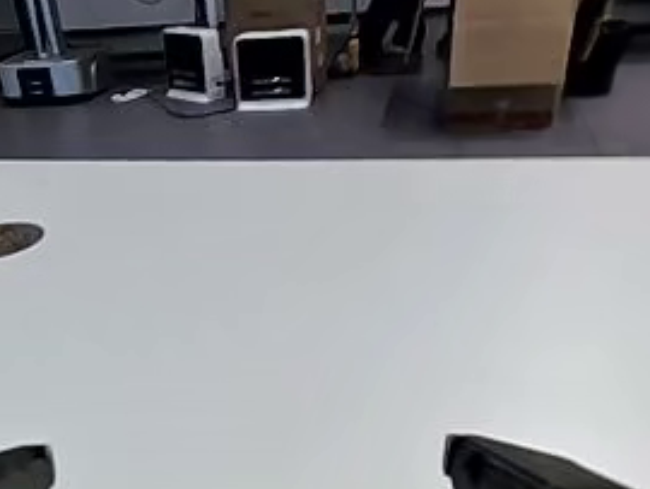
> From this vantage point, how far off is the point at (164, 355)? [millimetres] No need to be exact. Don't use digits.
two hundred ninety-three millimetres
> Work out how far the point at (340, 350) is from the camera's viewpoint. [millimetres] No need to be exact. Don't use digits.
two hundred ninety millimetres
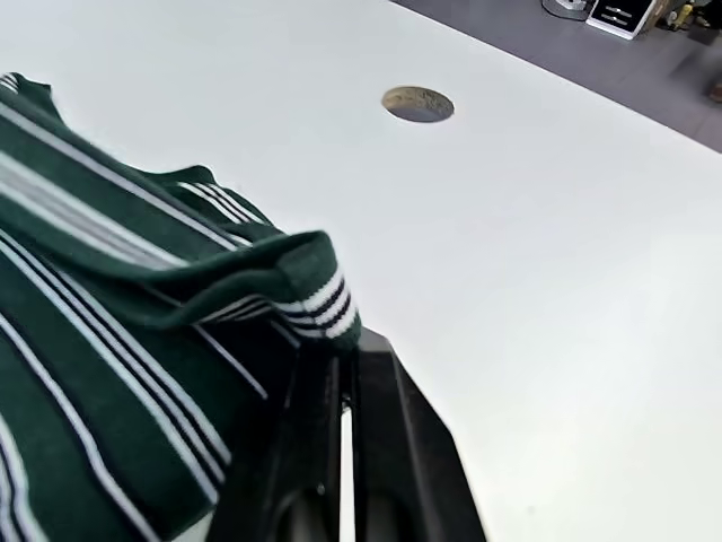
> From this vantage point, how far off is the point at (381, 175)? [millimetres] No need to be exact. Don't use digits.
two hundred forty-two millimetres
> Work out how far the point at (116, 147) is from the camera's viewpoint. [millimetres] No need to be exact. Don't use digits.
two hundred twenty-six millimetres
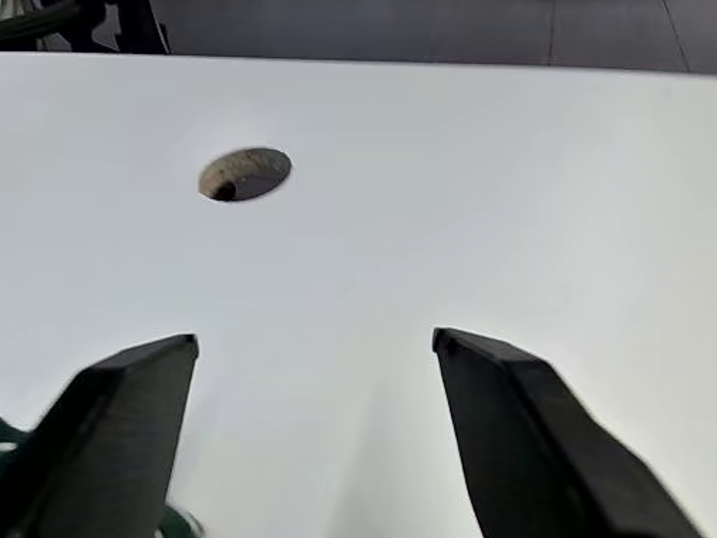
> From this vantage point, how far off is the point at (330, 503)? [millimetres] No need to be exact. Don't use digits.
one hundred forty-two millimetres
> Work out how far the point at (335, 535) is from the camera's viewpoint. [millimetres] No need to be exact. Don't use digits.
one hundred thirty-five millimetres
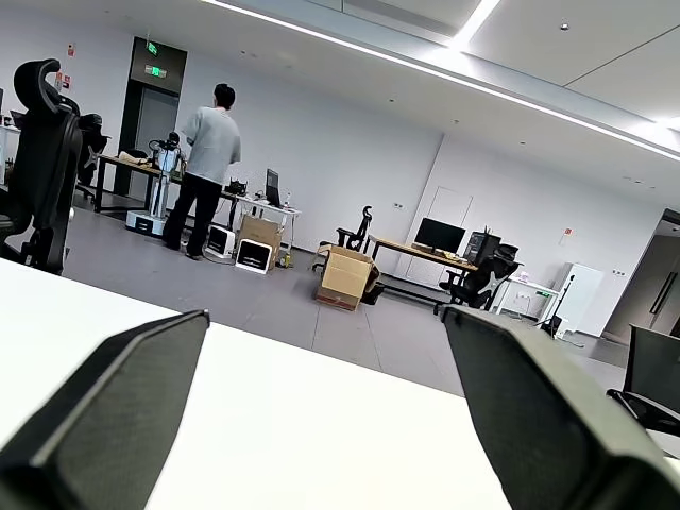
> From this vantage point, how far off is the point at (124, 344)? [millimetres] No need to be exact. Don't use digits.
sixty-four millimetres
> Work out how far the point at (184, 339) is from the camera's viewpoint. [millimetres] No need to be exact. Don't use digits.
eighty-three millimetres
